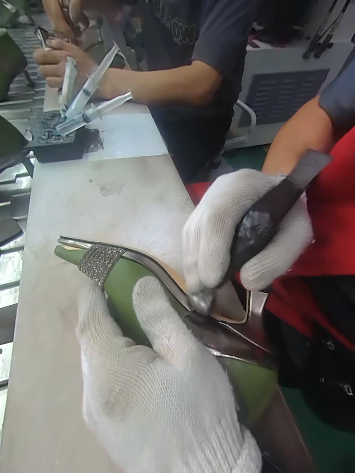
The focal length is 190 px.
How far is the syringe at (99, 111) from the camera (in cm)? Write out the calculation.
Edge pixels: (57, 132), (130, 93)
Physical size: about 14.5 cm
Size in the image = sqrt((130 - 57)^2 + (132 - 93)^2) = 83 px
Distance = focal length * physical size / size in the image = 190 * 14.5 / 83 = 33.2 cm
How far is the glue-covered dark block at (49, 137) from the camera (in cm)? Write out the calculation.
Edge pixels: (27, 130), (85, 130)
Physical size: about 11.2 cm
Size in the image = 85 - 27 = 58 px
Distance = focal length * physical size / size in the image = 190 * 11.2 / 58 = 36.7 cm
